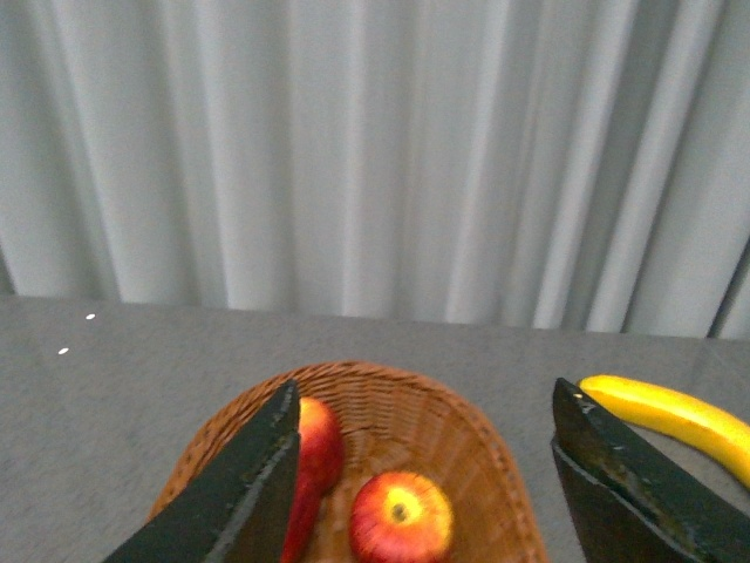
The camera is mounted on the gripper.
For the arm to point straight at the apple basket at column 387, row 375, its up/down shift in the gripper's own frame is 0.204 m down.
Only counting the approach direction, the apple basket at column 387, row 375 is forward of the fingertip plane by 0.242 m.
